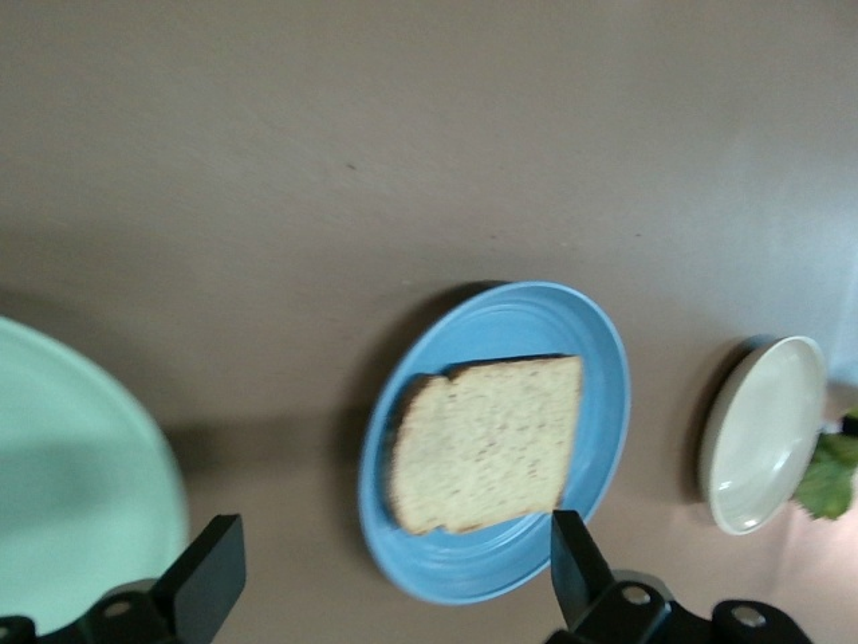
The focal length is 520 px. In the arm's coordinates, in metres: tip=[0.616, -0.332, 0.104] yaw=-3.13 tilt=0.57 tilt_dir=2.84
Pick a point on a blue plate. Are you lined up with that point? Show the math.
Blue plate: at (519, 318)
Where the gripper would land: (293, 406)
Gap right in the image ≈ 0.138 m
Gap up in the image ≈ 0.026 m
Image right, in the arm's axes = (cos(yaw), sin(yaw)) = (cos(-3.13), sin(-3.13)) = (-1.000, -0.012)
Image up, in the arm's axes = (-sin(yaw), cos(yaw)) = (0.012, -1.000)
Move = gap right × image right + gap up × image up = 0.138 × (-1.000, -0.012) + 0.026 × (0.012, -1.000) = (-0.138, -0.028) m
New position = tip + move = (0.616, -0.332) + (-0.138, -0.028) = (0.478, -0.360) m
Distance to move = √((-0.138)² + (-0.028)²) = 0.141 m
Lined up (within 0.02 m)? 0.141 ≥ 0.02, so no
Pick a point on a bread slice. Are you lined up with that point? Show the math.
Bread slice: at (480, 452)
Where the gripper would land: (293, 406)
Gap right in the image ≈ 0.102 m
Gap up in the image ≈ -0.047 m
Image right, in the arm's axes = (cos(yaw), sin(yaw)) = (cos(-3.13), sin(-3.13)) = (-1.000, -0.012)
Image up, in the arm's axes = (-sin(yaw), cos(yaw)) = (0.012, -1.000)
Move = gap right × image right + gap up × image up = 0.102 × (-1.000, -0.012) + (-0.047) × (0.012, -1.000) = (-0.103, 0.046) m
New position = tip + move = (0.616, -0.332) + (-0.103, 0.046) = (0.513, -0.286) m
Distance to move = √((-0.103)² + 0.046²) = 0.113 m
Lined up (within 0.02 m)? 0.113 ≥ 0.02, so no
